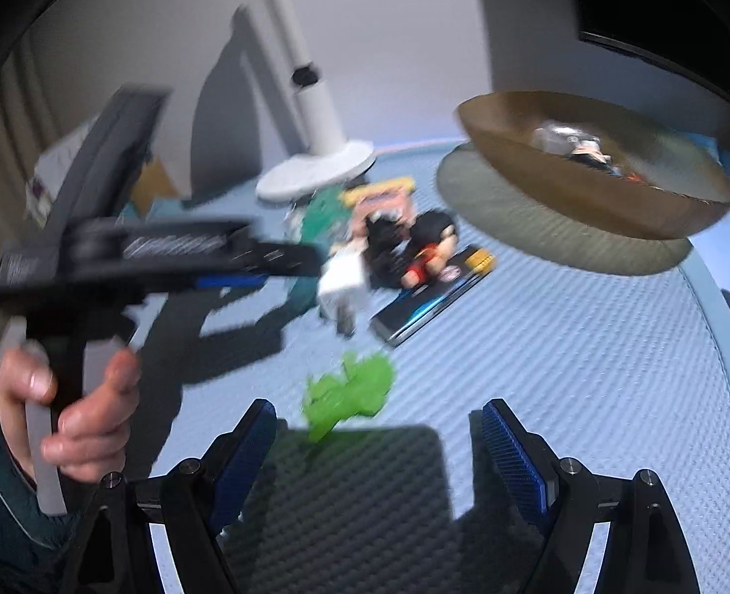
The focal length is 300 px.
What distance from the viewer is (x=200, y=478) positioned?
6.3 cm

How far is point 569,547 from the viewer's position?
0.03m

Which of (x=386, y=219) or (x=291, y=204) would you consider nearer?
(x=386, y=219)

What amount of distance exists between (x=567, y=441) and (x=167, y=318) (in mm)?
313

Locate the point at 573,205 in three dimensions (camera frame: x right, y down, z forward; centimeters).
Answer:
(12.6, -5.8, 14.8)

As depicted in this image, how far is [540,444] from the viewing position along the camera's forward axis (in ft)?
0.24

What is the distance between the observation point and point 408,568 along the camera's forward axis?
3.25 inches

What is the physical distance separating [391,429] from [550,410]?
0.07 m

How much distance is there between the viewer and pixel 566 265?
0.544ft

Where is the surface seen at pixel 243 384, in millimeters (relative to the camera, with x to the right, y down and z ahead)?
(-74, 52, 169)

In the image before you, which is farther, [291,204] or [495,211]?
[291,204]

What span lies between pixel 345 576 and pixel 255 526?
5.0 centimetres

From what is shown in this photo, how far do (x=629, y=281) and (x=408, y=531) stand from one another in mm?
194

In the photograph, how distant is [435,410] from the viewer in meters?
0.13

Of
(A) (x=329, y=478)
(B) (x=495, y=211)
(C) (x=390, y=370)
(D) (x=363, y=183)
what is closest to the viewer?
(A) (x=329, y=478)

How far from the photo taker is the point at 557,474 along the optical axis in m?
0.06

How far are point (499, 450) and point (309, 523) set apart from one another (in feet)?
0.29

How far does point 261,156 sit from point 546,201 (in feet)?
1.48

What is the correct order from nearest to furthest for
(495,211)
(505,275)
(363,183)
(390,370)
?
(390,370), (505,275), (495,211), (363,183)

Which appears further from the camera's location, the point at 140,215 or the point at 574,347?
the point at 140,215

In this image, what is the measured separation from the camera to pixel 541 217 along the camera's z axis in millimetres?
204

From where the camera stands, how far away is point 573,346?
129 mm

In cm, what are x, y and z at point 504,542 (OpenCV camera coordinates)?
(5.4, 9.4, 7.9)
